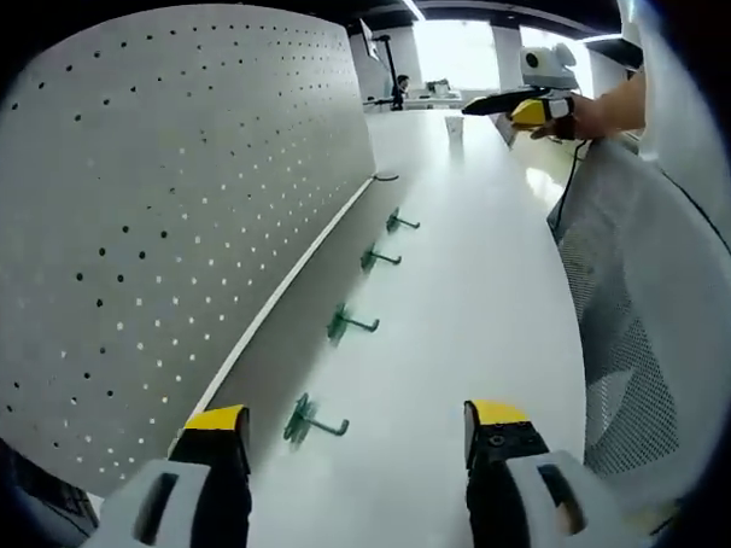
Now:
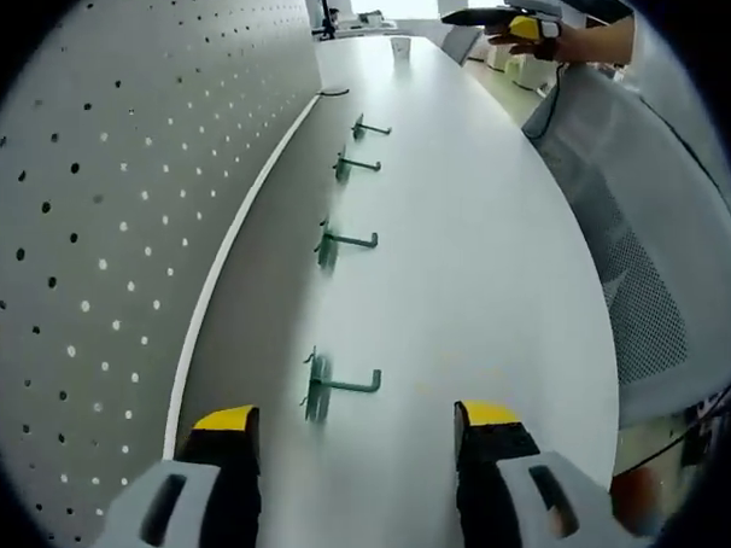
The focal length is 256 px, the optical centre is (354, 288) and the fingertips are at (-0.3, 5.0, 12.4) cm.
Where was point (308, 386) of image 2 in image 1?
[293, 416]
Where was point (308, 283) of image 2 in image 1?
[316, 351]
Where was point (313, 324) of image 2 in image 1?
[312, 381]
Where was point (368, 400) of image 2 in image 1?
[336, 440]
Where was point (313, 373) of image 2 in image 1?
[299, 410]
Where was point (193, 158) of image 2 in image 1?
[247, 233]
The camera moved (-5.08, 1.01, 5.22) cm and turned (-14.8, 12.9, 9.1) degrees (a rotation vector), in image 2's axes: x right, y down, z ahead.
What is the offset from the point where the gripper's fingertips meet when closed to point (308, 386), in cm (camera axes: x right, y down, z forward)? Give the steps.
In image 1: (293, 416)
Lens distortion: large, but it mostly cancels out here
With the camera's turn undone = (293, 416) rotated by (14.8, -12.9, -9.1) degrees = (253, 359)
Shift in x = 253 - 308 = -55 px
Pixels from centre = 253 - 354 = -101 px
Depth = (focal length × move right - pixels from centre × move ahead) / shift = (256 × (-5.08) - (-101) × 5.22) / (-55) = (-1300.48 - (-527.22)) / (-55) = -773.26 / (-55) = 14.1 cm
Right of the camera ≈ -2.7 cm
Down from the camera ≈ 5.7 cm
Offset = (right, down, depth) - fingertips = (-2.7, 5.7, 14.1) - (-0.3, 5.0, 12.4) = (-2.4, 0.7, 1.7) cm
Between the fingers? no
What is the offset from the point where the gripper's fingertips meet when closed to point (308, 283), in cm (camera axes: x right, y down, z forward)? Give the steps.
In image 1: (316, 351)
Lens distortion: small
With the camera's turn undone = (316, 351) rotated by (14.8, -12.9, -9.1) degrees = (262, 295)
Shift in x = 262 - 308 = -46 px
Pixels from centre = 262 - 354 = -92 px
Depth = (focal length × move right - pixels from centre × move ahead) / shift = (256 × (-5.08) - (-92) × 5.22) / (-46) = (-1300.48 - (-480.24)) / (-46) = -820.24 / (-46) = 17.8 cm
Right of the camera = (x - centre x) × depth / focal length = (308 - 354) × 17.8 / 256 = -3.2 cm
Down from the camera = (y - centre y) × depth / focal length = (283 - 288) × 17.8 / 256 = -0.3 cm
Offset = (right, down, depth) - fingertips = (-3.2, -0.3, 17.8) - (-0.3, 5.0, 12.4) = (-2.9, -5.3, 5.4) cm
Between the fingers? no
